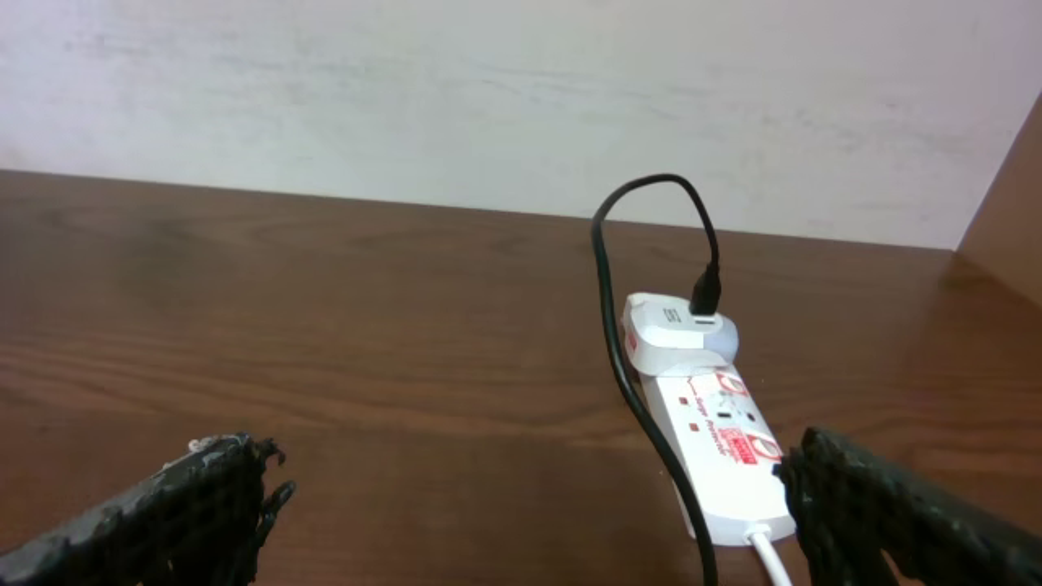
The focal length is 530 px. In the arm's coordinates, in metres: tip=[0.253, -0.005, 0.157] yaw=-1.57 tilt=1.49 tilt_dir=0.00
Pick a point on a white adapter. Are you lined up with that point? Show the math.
White adapter: at (681, 344)
Where the gripper would land if lowered straight down: below the image
Error right in the image ~ 0.112 m
Error up in the image ~ 0.216 m
Image right, in the arm's axes = (cos(yaw), sin(yaw)) = (cos(-1.57), sin(-1.57)) = (0.001, -1.000)
Image up, in the arm's axes = (-sin(yaw), cos(yaw)) = (1.000, 0.001)
Move = error right * image right + error up * image up = 0.112 * (0.001, -1.000) + 0.216 * (1.000, 0.001) = (0.216, -0.112) m
New position = tip + move = (0.253, -0.005) + (0.216, -0.112) = (0.469, -0.117) m
Length of the move = sqrt(0.216**2 + (-0.112)**2) = 0.243 m
Lined up (within 0.02 m)? 0.243 >= 0.02, so no
